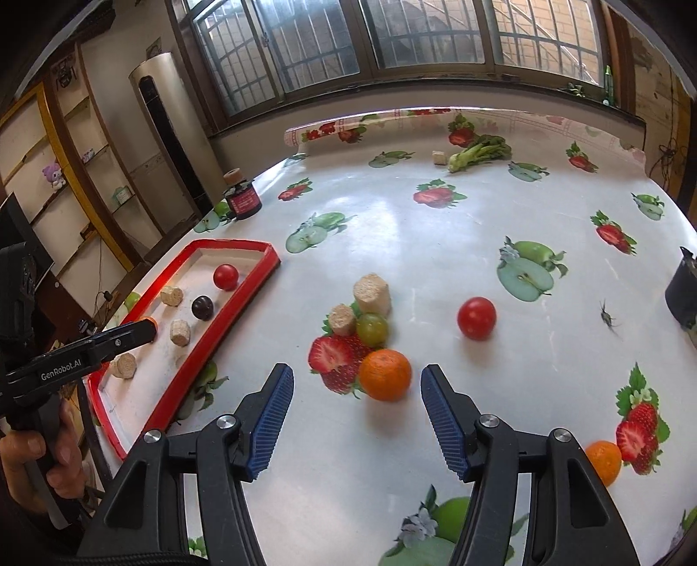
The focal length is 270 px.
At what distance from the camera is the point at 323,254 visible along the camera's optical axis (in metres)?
0.310

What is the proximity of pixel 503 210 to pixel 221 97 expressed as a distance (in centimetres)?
227.8

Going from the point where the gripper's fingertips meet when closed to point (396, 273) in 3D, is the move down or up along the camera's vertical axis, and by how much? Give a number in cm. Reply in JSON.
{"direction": "up", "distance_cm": 6.3}

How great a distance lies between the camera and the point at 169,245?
1287 millimetres

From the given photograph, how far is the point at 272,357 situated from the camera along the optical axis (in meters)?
0.229

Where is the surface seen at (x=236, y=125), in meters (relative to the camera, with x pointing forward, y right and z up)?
(1.497, -0.861, 1.265)

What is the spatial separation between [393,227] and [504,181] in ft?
0.680

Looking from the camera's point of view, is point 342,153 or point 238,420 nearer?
point 238,420

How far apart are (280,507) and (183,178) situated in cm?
209.4

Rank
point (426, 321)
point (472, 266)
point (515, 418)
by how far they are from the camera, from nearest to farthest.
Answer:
point (515, 418) < point (426, 321) < point (472, 266)

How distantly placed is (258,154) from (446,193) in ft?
5.849

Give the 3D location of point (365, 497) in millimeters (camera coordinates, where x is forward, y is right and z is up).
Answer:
(137, 6, -126)

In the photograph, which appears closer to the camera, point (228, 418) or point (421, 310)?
point (228, 418)

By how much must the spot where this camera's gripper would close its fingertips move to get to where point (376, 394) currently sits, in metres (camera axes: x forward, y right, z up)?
(0.039, 0.012, -0.025)

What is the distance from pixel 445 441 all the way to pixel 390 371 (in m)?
0.084

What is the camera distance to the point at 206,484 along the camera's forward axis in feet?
0.156

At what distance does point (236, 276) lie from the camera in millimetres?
299

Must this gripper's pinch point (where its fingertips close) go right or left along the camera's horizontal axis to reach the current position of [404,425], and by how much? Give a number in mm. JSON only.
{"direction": "right", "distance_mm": 32}

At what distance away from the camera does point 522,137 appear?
1.301 feet

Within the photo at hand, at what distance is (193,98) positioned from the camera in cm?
130.9

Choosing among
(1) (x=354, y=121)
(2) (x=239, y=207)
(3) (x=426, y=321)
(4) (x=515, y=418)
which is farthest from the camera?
(1) (x=354, y=121)

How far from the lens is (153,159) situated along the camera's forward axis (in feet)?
4.774

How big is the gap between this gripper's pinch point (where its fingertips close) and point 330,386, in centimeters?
7.8

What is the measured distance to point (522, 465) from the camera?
0.200ft

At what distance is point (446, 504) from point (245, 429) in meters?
0.134

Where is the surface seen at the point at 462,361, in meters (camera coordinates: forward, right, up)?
(0.185, 0.080, -0.046)

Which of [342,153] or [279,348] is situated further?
[342,153]
